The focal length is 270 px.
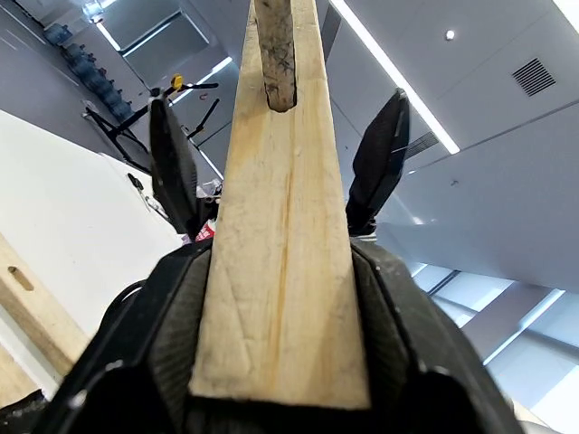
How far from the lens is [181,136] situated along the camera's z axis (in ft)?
0.322

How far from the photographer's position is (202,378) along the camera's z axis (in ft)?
0.206

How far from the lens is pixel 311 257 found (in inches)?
3.08

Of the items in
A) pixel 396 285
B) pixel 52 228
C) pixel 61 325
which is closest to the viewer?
pixel 396 285

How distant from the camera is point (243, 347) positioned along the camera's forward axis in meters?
0.066

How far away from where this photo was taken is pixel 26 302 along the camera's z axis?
267mm

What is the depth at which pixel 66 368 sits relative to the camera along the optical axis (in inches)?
10.46

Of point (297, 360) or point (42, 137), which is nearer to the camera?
point (297, 360)

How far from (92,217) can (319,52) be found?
57.5 centimetres

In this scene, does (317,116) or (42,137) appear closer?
(317,116)

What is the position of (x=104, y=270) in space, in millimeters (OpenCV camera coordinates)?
(-309, 66, 456)

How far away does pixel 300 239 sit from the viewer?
0.081 meters

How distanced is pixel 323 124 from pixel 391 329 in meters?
0.082

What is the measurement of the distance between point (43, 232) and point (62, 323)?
0.585 ft

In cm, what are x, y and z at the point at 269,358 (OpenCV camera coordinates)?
(-0.5, 3.0, 6.5)

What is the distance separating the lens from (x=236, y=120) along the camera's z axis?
0.367 feet

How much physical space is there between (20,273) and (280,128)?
341mm

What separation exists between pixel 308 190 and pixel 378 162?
1.73 inches

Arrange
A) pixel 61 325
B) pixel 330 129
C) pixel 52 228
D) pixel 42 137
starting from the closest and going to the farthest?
1. pixel 330 129
2. pixel 61 325
3. pixel 52 228
4. pixel 42 137

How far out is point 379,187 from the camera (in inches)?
4.69

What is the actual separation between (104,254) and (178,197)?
19.19 inches

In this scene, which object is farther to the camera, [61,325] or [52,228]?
[52,228]

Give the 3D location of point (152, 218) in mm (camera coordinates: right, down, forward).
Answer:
(-424, -40, 841)
